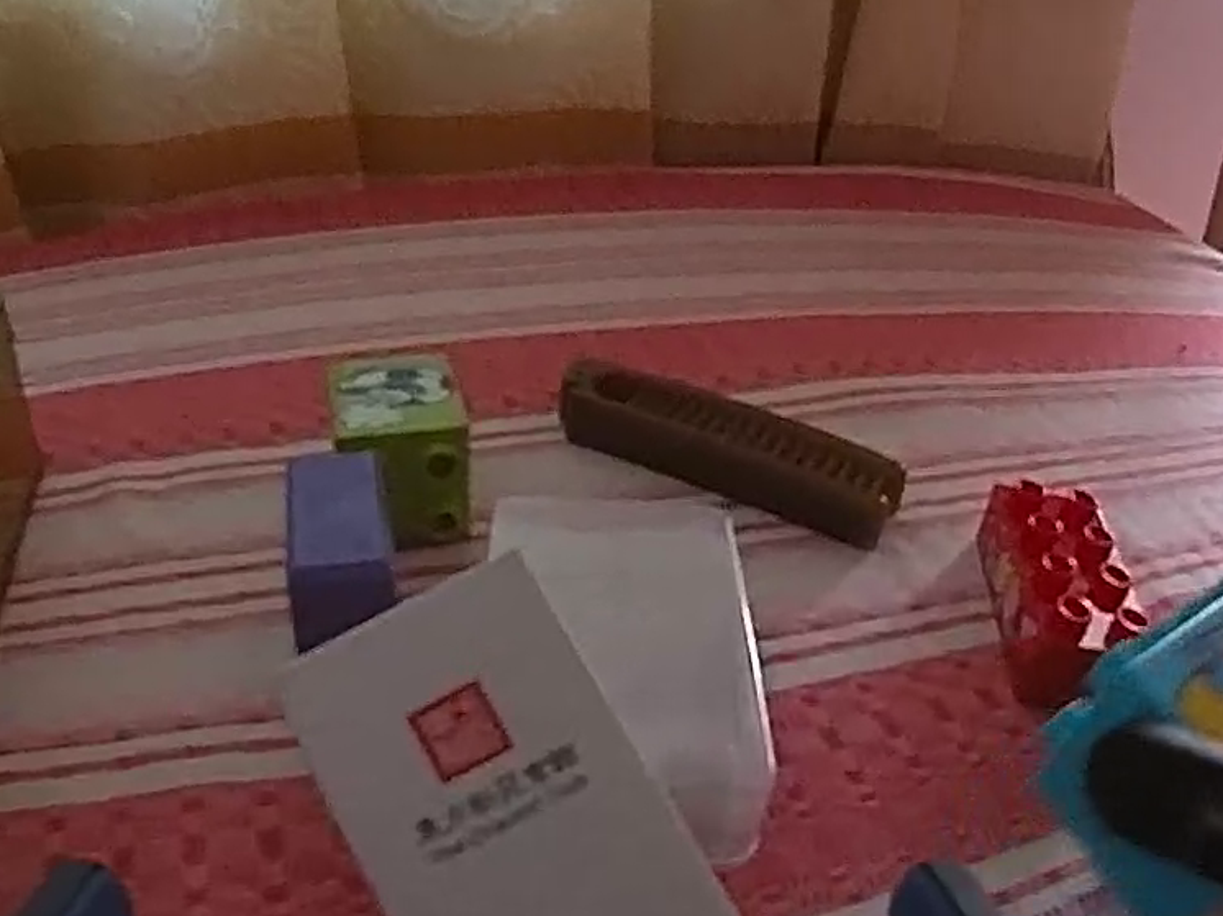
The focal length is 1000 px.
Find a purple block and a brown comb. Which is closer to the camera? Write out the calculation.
Purple block: pixel (343, 548), depth ~ 17.6 cm
Brown comb: pixel (733, 449), depth ~ 25.1 cm
Comparison: 17.6 < 25.1
Closer to the camera: purple block
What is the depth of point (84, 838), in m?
0.170
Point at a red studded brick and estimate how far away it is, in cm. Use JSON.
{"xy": [1061, 589], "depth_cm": 20.4}
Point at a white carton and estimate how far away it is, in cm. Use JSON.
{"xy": [536, 851], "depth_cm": 12.6}
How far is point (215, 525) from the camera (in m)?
0.244
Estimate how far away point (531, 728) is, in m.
0.131
